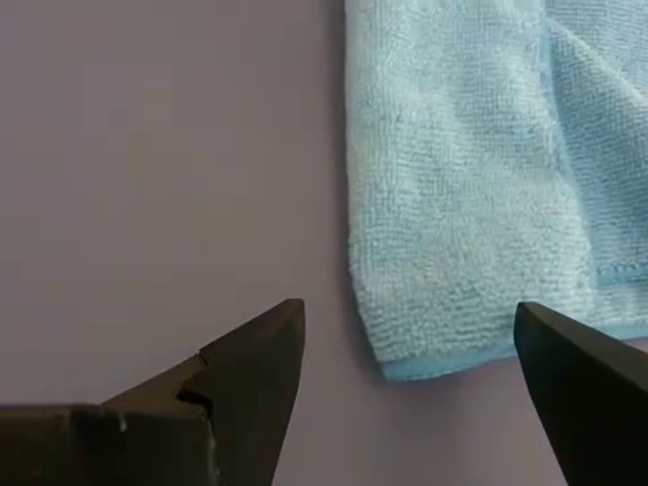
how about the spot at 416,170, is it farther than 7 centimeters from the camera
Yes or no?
Yes.

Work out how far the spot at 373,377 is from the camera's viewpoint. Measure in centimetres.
That's 13.4 centimeters.

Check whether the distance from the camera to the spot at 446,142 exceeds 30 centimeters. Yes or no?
No.

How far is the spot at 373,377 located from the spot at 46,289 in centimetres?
My estimate is 9.8 centimeters.

